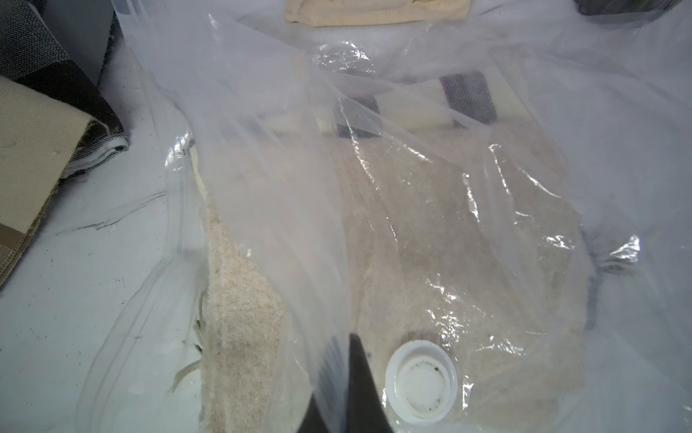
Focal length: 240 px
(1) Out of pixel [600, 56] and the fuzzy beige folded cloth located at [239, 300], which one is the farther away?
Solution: Pixel [600, 56].
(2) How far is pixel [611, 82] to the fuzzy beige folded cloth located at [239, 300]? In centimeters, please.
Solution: 45.8 cm or so.
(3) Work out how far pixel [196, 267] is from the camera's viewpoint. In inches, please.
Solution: The depth is 10.5 in.
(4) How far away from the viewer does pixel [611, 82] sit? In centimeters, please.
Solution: Roughly 28.0 cm.
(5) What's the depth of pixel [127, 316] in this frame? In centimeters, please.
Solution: Its depth is about 26.0 cm.
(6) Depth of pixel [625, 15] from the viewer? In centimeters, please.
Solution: The camera is 29.5 cm from pixel [625, 15].
